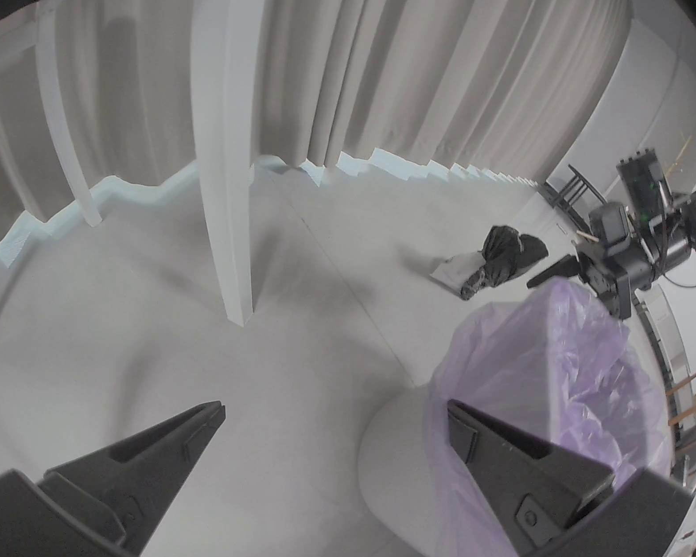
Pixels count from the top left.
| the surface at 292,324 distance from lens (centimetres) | 30.4 |
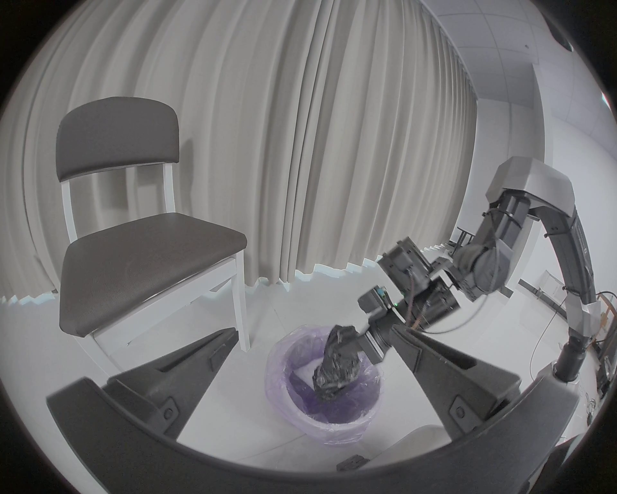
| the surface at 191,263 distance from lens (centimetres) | 23.9 |
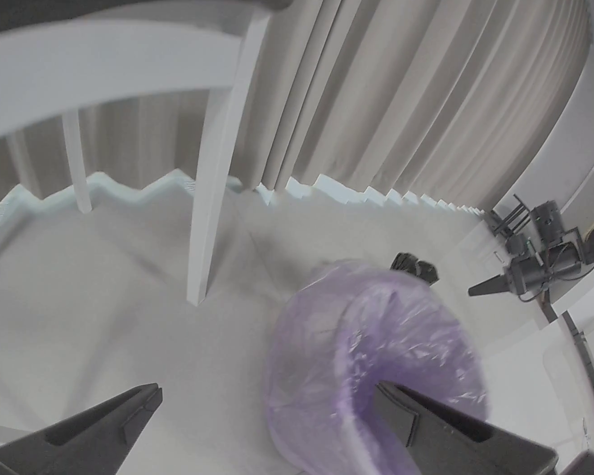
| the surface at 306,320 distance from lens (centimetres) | 20.1 |
